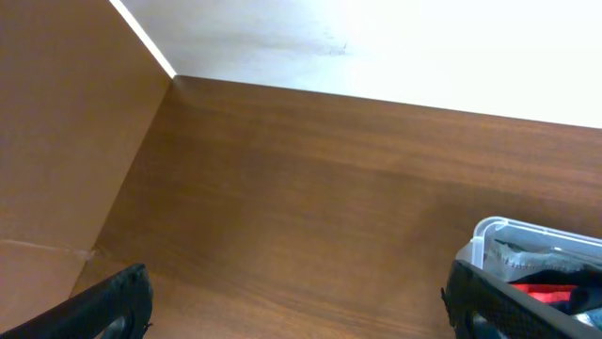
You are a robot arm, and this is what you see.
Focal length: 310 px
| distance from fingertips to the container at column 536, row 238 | 16 in |
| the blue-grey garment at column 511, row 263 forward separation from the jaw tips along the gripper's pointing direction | 9 in |
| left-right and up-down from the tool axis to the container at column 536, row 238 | 12 in to the right; 7 in down |
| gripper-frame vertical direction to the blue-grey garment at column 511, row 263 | Down |
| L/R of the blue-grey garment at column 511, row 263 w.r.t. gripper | Right |
